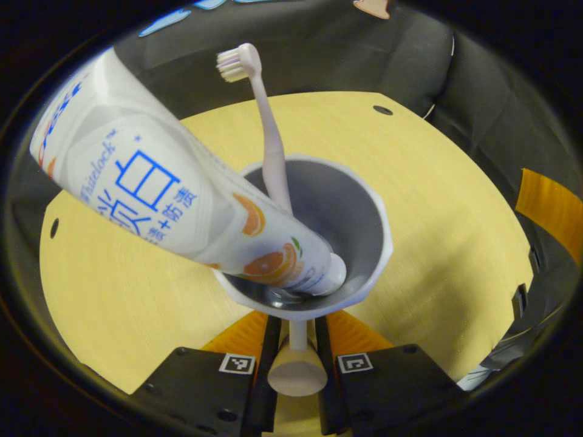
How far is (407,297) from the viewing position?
17.6 cm

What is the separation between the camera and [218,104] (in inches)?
14.45

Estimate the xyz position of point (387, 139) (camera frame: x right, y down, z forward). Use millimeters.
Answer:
(179, -169, 304)

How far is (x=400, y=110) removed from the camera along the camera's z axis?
0.382 m

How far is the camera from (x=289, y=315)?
2.72 inches

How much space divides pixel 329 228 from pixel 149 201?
11.0 centimetres

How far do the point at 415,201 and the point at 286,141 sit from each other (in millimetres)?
220

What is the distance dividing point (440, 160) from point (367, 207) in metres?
0.353

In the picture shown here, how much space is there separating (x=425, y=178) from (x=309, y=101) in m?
0.304

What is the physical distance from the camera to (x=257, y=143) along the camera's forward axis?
0.916 feet

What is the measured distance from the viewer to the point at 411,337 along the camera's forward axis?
0.152 m

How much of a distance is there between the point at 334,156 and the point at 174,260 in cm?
26.6

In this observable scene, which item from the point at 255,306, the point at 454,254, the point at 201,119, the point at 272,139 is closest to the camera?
the point at 255,306

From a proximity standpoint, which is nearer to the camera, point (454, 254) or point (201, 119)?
point (454, 254)

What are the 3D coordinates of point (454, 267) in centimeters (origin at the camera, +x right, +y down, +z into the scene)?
(22.6, 7.6, 19.0)

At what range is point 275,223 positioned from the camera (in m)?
0.067

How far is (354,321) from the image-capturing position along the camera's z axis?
3.89 inches

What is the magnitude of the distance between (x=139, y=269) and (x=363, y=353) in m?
0.251

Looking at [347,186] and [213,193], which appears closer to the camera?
[213,193]

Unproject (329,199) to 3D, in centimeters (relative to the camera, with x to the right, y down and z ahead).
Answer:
(2.2, -1.2, 11.0)

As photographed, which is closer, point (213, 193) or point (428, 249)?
point (213, 193)

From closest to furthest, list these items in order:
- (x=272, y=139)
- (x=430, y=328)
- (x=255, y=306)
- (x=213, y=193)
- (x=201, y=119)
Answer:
(x=213, y=193)
(x=255, y=306)
(x=272, y=139)
(x=430, y=328)
(x=201, y=119)

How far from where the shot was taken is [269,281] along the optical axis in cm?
7.8
